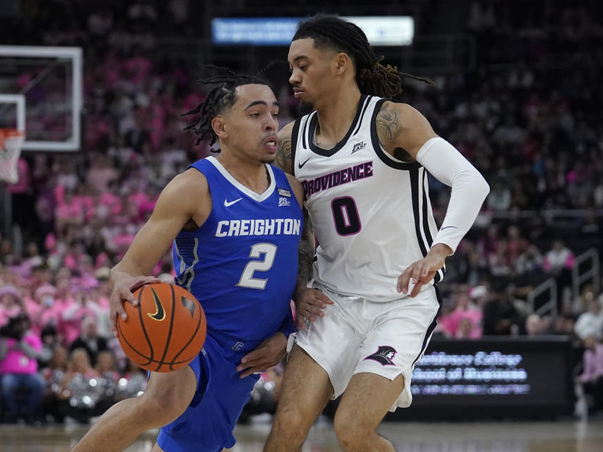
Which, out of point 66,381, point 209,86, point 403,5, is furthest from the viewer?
point 403,5

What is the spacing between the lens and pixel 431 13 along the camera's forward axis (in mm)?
22698

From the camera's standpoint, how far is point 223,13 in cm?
2153

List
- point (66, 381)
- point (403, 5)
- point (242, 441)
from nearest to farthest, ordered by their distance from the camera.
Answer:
1. point (242, 441)
2. point (66, 381)
3. point (403, 5)

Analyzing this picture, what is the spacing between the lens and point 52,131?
12.6m

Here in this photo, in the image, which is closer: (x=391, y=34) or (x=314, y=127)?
(x=314, y=127)

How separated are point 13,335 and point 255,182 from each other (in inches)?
289

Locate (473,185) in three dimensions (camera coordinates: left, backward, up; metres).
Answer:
(-0.79, -4.70, 0.19)

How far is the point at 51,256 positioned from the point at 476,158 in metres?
8.39

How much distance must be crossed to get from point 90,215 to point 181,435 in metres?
10.5

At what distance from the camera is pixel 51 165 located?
16575 millimetres

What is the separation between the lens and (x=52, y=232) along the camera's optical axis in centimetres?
1551

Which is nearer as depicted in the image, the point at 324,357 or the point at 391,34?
the point at 324,357

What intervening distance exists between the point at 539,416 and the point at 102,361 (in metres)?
5.27

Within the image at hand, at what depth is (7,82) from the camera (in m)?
12.4

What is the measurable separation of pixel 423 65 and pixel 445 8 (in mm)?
1683

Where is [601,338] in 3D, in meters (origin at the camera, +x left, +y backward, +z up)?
(-3.95, -13.40, -1.48)

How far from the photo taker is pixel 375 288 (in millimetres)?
4996

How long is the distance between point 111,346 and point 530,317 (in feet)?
17.8

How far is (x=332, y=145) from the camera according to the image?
5.10 metres

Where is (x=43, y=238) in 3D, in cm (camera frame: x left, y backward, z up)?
(400, -1575, -19)

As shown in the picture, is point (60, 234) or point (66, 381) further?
point (60, 234)

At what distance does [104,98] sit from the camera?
739 inches
